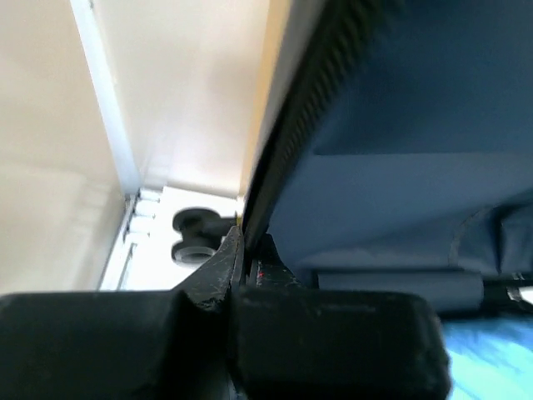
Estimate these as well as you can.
State whether the blue cloth at (508, 370) appears left or right of the gripper.
The blue cloth at (508, 370)? right.
